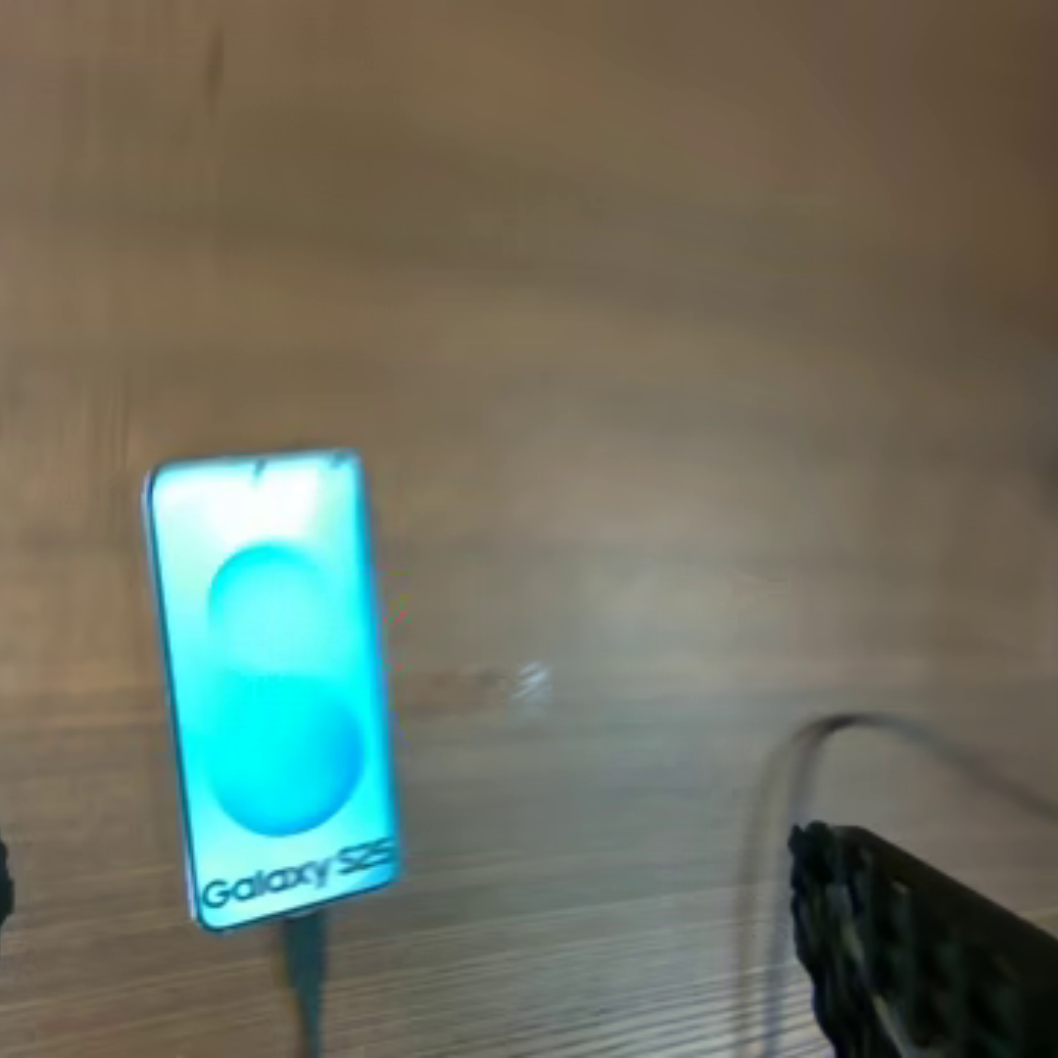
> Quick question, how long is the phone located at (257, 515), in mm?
144 millimeters
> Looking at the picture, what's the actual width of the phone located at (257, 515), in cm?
6.9 centimeters
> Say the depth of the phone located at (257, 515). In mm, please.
299 millimeters
